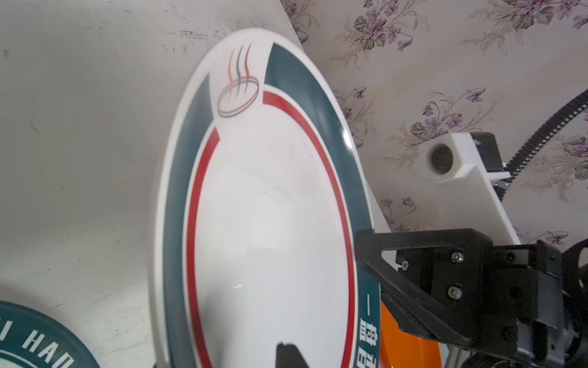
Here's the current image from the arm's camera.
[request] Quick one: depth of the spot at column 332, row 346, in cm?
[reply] 17.2
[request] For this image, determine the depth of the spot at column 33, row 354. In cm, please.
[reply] 16.5
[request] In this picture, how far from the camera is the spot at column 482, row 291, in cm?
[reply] 21.4
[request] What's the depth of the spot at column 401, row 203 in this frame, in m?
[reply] 0.682
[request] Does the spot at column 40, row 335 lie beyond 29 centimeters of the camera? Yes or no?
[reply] no
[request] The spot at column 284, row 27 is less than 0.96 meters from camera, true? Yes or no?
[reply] yes
